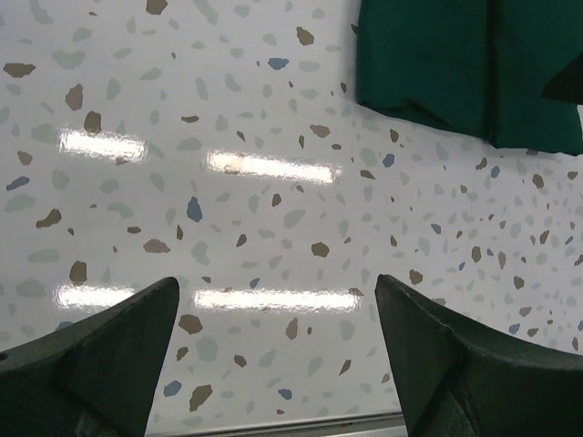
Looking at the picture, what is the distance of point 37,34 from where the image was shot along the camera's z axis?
265mm

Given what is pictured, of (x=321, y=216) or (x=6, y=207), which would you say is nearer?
(x=6, y=207)

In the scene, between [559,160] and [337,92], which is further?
[559,160]

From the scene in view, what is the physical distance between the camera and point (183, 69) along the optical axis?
299 millimetres

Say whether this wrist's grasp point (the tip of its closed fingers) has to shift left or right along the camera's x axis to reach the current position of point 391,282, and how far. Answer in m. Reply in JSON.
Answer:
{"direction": "right", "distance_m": 0.042}

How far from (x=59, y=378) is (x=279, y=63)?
0.311 meters

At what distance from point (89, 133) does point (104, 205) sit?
0.189 ft

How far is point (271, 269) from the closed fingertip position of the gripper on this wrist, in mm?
184

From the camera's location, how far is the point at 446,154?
390mm

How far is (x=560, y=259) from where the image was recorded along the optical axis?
0.453 meters

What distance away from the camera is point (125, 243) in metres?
0.290

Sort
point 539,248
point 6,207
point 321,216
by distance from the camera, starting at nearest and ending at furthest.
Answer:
point 6,207
point 321,216
point 539,248

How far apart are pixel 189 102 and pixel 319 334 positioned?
0.245 m

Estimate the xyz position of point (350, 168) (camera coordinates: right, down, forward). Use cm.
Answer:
(5.2, -5.2, 35.3)

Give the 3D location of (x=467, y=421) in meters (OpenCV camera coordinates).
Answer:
(0.035, 0.042, 0.073)

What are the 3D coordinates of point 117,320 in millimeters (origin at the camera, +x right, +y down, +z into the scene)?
(-49, 27, 97)

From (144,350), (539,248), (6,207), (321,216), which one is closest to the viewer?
(144,350)

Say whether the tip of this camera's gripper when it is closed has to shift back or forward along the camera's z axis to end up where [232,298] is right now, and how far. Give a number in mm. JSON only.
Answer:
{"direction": "forward", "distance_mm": 171}

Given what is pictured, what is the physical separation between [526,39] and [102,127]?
430mm

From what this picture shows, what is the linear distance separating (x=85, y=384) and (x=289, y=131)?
0.282 metres

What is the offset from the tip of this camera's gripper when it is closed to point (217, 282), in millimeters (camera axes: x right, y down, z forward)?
(-63, 30, 166)

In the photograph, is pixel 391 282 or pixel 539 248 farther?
pixel 539 248

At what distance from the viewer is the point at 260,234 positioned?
32.6 cm

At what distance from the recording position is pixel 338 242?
0.351 m

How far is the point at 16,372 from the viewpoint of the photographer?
6.1cm

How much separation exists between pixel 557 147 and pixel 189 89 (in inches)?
15.76

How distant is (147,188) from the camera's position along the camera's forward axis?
29.4 cm
